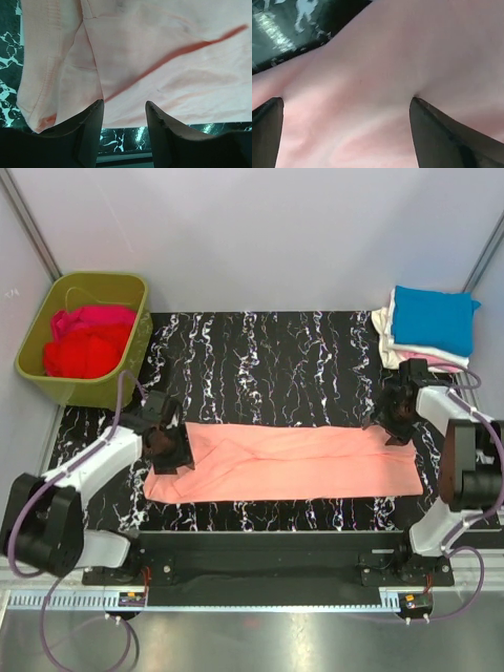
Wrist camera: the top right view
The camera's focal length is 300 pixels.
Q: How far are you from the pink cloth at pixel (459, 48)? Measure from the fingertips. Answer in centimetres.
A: 6.1 centimeters
